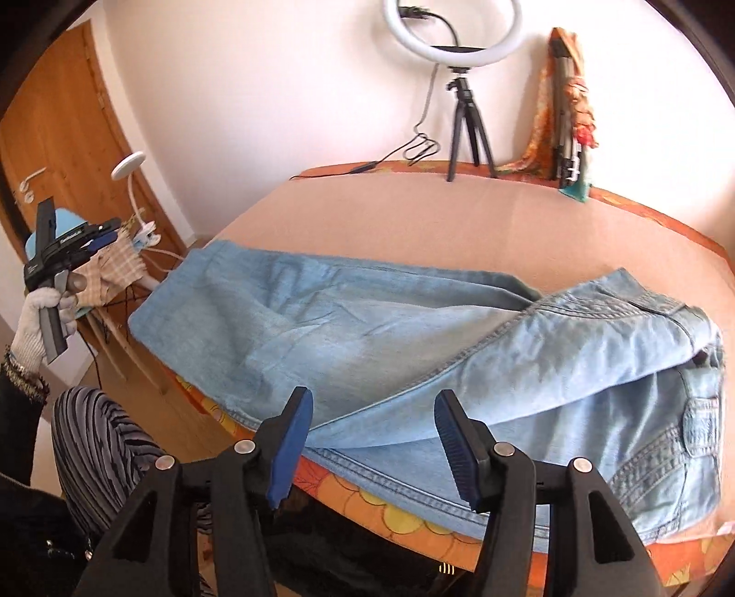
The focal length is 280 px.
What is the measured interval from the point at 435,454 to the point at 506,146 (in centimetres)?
56.8

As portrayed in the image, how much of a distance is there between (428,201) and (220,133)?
0.88 m

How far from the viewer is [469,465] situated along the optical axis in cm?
7.0

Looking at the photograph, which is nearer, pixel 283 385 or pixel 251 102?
pixel 283 385

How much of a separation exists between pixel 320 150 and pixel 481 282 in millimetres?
642

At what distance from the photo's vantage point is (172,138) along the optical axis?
34.31 inches

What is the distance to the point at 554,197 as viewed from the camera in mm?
354

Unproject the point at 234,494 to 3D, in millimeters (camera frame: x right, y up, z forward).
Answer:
(-33, -43, 53)

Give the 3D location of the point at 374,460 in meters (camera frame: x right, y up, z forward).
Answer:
(0.002, -0.099, 0.183)

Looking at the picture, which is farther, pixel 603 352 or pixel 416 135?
pixel 416 135

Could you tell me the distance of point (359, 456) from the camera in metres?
0.19

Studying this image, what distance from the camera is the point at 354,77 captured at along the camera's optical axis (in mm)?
460

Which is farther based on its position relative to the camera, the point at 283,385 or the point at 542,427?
the point at 283,385

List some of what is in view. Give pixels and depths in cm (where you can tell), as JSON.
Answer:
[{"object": "peach bed cover", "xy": [413, 215], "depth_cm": 38.8}, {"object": "light-blue jeans", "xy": [367, 331], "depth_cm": 24.4}, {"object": "ring light", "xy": [453, 32]}, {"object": "wooden door", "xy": [60, 152]}]

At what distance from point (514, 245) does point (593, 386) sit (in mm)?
207

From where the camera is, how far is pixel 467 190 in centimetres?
40.9

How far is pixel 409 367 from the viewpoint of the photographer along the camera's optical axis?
0.691 feet

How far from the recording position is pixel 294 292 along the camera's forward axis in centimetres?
30.8
